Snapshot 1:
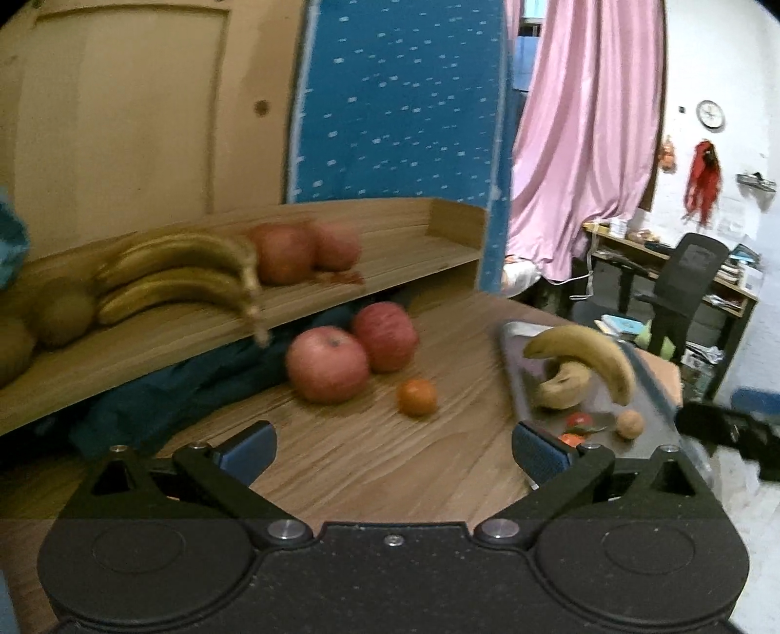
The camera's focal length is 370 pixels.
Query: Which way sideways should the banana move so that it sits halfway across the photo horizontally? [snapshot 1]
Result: Left.
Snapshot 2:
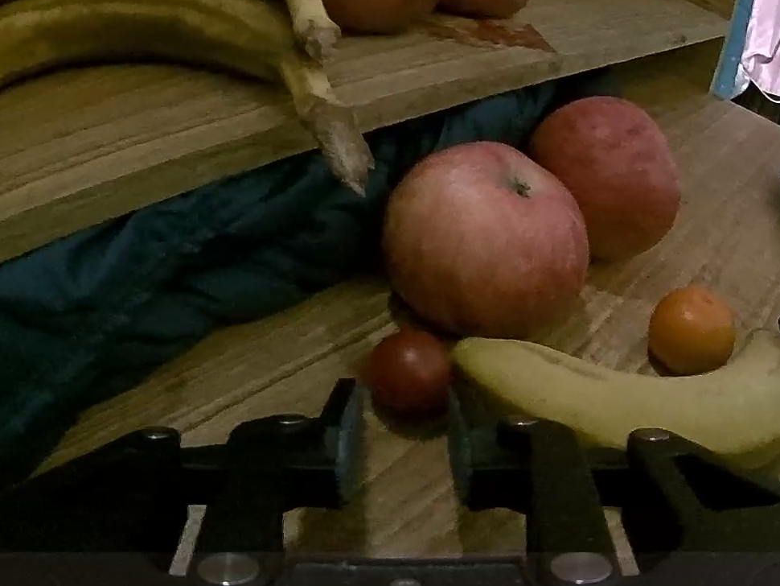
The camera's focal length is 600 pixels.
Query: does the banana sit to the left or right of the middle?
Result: Left.
